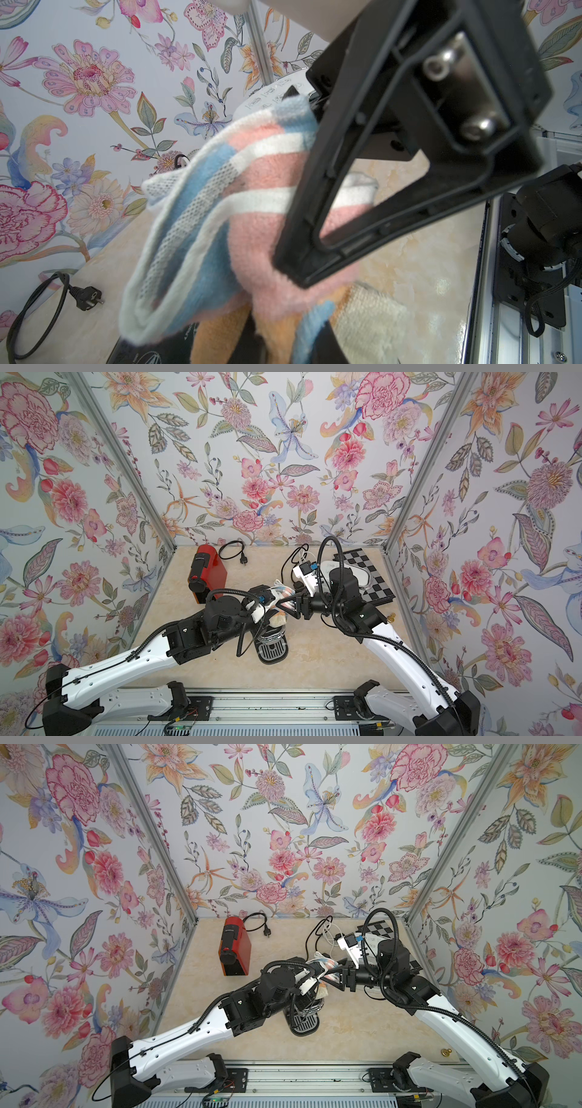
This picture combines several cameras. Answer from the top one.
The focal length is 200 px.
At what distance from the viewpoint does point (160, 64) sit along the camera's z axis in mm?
526

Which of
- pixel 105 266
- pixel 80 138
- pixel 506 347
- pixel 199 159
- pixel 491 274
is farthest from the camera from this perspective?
pixel 105 266

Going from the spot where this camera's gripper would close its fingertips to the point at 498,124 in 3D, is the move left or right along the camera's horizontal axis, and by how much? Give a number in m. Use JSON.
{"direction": "right", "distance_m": 0.052}

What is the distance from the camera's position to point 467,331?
0.290 metres

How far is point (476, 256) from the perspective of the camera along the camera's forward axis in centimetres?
34.3

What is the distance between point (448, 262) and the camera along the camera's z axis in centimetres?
34.6

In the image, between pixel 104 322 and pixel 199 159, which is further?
pixel 104 322

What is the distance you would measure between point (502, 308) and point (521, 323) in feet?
0.071

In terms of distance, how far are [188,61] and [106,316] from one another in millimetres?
599

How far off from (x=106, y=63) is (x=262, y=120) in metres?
0.578

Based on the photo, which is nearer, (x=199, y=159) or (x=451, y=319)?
(x=199, y=159)

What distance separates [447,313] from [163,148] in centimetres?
71.9

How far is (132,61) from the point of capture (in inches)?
18.78

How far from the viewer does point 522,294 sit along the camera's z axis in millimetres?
299

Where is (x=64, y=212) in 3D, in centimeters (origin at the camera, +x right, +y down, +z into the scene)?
(-50.4, 7.5, 45.8)

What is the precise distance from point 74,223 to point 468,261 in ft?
2.679

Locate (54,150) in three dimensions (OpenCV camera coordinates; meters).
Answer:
(-0.480, -0.052, 0.416)

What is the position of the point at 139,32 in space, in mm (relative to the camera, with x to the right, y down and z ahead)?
(-345, -315, 473)

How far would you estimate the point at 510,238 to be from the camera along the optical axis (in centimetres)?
33.0

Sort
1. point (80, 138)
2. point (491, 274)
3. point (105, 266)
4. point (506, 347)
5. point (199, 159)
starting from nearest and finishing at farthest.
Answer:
1. point (199, 159)
2. point (506, 347)
3. point (491, 274)
4. point (80, 138)
5. point (105, 266)

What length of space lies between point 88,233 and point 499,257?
33.82 inches

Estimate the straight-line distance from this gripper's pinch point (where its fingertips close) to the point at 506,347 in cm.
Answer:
37.8

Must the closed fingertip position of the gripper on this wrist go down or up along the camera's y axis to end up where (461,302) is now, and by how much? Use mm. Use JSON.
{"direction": "down", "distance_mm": 129}

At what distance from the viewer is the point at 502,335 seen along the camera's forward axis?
0.280 meters

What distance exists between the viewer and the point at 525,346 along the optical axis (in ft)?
0.887

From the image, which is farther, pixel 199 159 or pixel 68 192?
pixel 68 192

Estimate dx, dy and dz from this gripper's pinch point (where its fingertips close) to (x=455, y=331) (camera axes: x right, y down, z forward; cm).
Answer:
(24.0, 15.6, 19.7)
